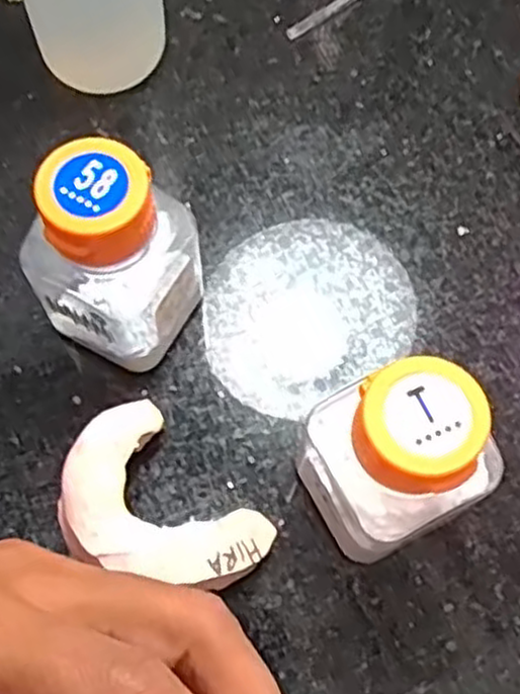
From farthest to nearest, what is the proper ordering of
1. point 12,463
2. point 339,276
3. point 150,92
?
point 150,92, point 339,276, point 12,463

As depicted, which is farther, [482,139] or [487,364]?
[482,139]

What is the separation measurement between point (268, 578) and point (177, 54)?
198 mm

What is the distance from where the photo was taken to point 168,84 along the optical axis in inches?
11.71

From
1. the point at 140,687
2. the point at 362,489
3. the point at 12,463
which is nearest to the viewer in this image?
the point at 140,687

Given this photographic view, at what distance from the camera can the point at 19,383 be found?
0.831 feet

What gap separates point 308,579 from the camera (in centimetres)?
23.0

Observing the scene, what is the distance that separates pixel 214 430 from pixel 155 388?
24mm

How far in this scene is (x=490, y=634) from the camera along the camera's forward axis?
22.5 cm

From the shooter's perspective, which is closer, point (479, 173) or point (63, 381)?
point (63, 381)

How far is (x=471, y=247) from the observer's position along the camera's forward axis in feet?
0.901

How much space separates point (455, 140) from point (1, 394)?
0.603ft

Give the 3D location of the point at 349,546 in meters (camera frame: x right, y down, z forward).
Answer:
(0.027, 0.060, 0.231)

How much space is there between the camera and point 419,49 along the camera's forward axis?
0.306 meters

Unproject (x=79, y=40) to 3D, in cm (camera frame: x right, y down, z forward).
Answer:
(-6.5, -10.8, 28.2)

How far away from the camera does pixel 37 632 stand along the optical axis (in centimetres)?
15.3

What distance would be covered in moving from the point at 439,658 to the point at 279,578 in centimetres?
5.1

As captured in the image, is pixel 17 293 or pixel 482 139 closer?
pixel 17 293

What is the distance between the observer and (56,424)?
24.8 cm

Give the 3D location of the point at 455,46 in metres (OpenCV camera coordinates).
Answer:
(0.074, -0.113, 0.307)

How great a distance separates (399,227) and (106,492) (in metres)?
0.138

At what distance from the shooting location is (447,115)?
29.5 cm

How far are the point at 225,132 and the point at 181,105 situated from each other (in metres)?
0.019
